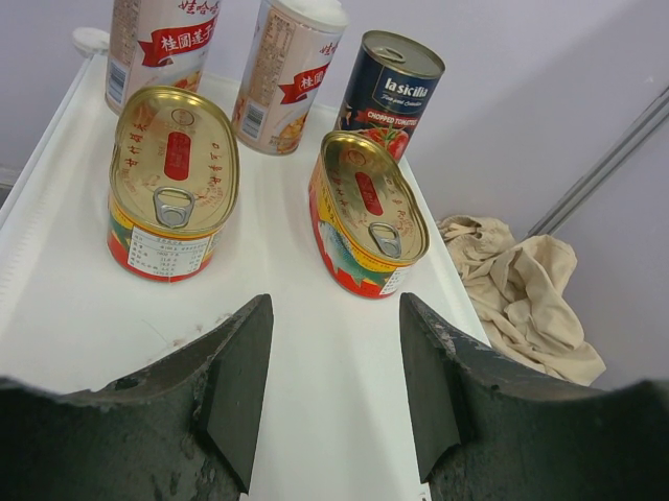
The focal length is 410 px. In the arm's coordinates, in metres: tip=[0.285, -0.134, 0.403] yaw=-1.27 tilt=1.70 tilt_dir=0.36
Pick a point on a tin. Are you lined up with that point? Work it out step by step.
Tin: at (175, 162)
Where the gripper would land if lowered vertically: (270, 406)
Gap right in the image ~ -0.085 m
Gap up in the image ~ 0.120 m
Image right, in the arm's axes = (cos(yaw), sin(yaw)) = (cos(-1.27), sin(-1.27)) = (0.296, -0.955)
Image up, in the arm's axes = (-sin(yaw), cos(yaw)) = (0.955, 0.296)
Move = gap right * image right + gap up * image up = -0.085 * (0.296, -0.955) + 0.120 * (0.955, 0.296) = (0.089, 0.117) m
Goal = tip + move = (0.285, -0.134) + (0.089, 0.117) = (0.374, -0.017) m
Distance to move = sqrt(0.089**2 + 0.117**2) = 0.147 m
Lined up (within 0.02 m)? 0.147 >= 0.02, so no
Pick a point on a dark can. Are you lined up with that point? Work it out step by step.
Dark can: at (395, 75)
Where the gripper would land if lowered vertically: (270, 406)
Gap right in the image ~ 0.043 m
Gap up in the image ~ 0.233 m
Image right, in the arm's axes = (cos(yaw), sin(yaw)) = (cos(-1.27), sin(-1.27)) = (0.296, -0.955)
Image up, in the arm's axes = (-sin(yaw), cos(yaw)) = (0.955, 0.296)
Move = gap right * image right + gap up * image up = 0.043 * (0.296, -0.955) + 0.233 * (0.955, 0.296) = (0.235, 0.028) m
Goal = tip + move = (0.285, -0.134) + (0.235, 0.028) = (0.520, -0.106) m
Distance to move = sqrt(0.235**2 + 0.028**2) = 0.237 m
Lined up (within 0.02 m)? 0.237 >= 0.02, so no
